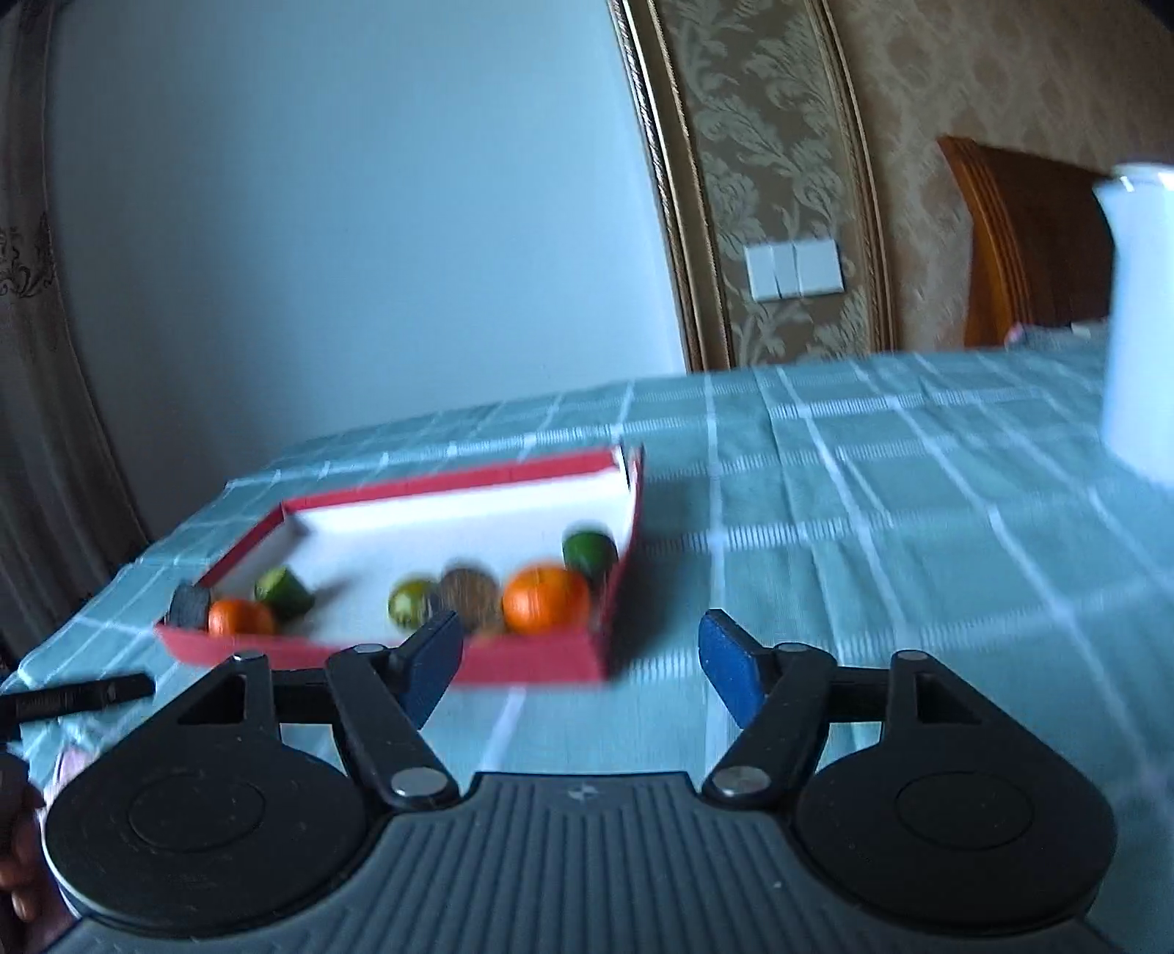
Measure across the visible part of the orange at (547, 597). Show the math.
Physical size ≈ 4.2 cm
Opposite edges: (502, 604), (589, 591)
Size in pixels = √((589 - 502)² + (604 - 591)²) = 88 px
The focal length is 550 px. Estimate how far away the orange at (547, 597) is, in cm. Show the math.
Depth = focal length · physical size / size in pixels = 550 · 4.2 / 88 = 26.2 cm
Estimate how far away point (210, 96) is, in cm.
67.4
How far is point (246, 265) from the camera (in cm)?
81.7
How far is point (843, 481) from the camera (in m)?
0.352
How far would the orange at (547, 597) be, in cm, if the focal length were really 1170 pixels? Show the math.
Depth = focal length · physical size / size in pixels = 1170 · 4.2 / 88 = 55.8 cm
